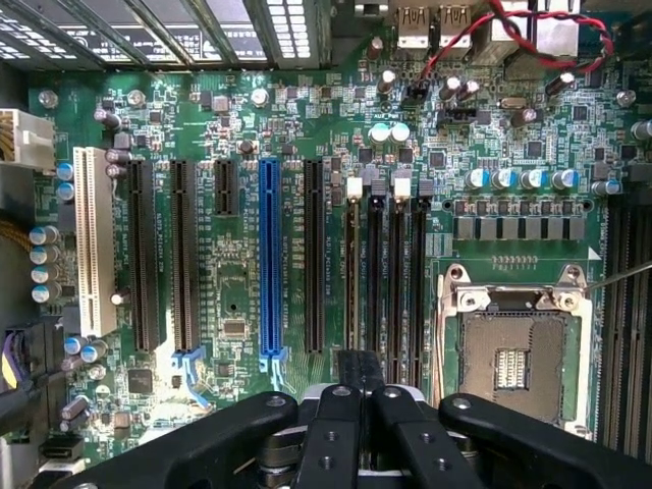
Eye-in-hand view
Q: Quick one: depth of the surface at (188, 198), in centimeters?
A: It's about 18.2 centimeters away.
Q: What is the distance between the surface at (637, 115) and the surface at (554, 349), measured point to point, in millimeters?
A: They're about 116 millimeters apart.
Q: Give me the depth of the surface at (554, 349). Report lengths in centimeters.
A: Somewhere near 19.1 centimeters.
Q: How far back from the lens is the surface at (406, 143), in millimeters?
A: It's 186 millimeters away.
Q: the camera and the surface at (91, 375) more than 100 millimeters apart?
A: Yes.
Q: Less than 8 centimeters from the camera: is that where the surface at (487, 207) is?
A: No.
